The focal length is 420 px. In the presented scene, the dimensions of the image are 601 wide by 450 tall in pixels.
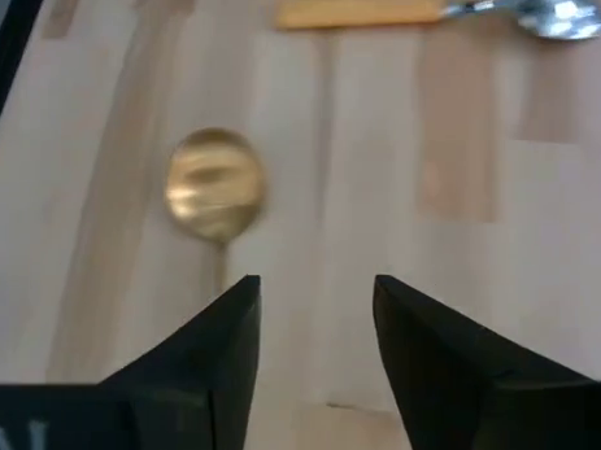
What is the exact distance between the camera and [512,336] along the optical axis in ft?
0.637

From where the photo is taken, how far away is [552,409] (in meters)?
0.050

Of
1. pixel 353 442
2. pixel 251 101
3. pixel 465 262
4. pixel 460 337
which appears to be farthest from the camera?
pixel 251 101

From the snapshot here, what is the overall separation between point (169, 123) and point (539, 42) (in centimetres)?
21.3

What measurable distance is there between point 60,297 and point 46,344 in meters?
0.022

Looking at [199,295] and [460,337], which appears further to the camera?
[199,295]

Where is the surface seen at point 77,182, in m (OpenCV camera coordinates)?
(-0.117, -0.023, 0.217)

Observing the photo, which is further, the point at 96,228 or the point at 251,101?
the point at 251,101

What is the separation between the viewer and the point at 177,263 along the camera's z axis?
0.670 feet

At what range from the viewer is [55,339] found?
193mm

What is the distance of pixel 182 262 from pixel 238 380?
5.52 inches

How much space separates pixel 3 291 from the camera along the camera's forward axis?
0.654 ft

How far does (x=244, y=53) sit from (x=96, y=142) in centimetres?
9.6

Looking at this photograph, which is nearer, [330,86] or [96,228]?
[96,228]

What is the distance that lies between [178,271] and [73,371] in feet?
0.213

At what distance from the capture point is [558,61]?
0.780ft

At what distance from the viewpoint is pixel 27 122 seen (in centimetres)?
22.7

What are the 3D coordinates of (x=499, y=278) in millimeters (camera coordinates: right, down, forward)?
(94, 25, 202)

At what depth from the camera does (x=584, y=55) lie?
9.41 inches

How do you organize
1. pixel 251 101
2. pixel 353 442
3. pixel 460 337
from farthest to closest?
1. pixel 251 101
2. pixel 353 442
3. pixel 460 337

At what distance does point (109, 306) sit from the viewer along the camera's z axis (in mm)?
198

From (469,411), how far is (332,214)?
0.490 ft

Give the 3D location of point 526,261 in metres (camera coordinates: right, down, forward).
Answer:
(0.108, 0.017, 0.205)
